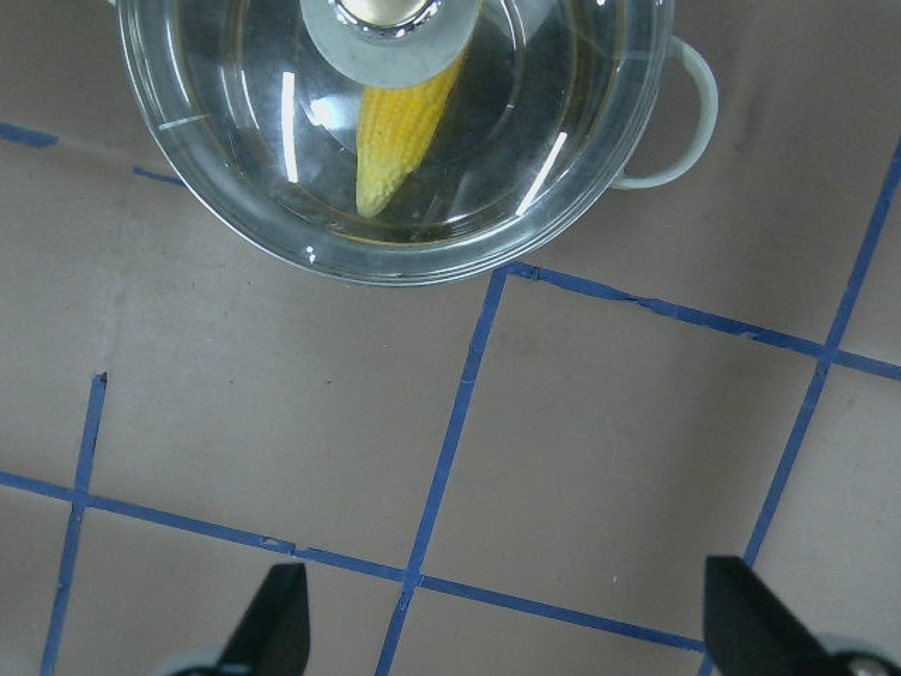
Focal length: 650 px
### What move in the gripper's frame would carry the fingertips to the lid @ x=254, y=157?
left 11.5 cm; up 13.0 cm; forward 19.1 cm

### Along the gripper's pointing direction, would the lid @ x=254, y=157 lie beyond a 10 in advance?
no

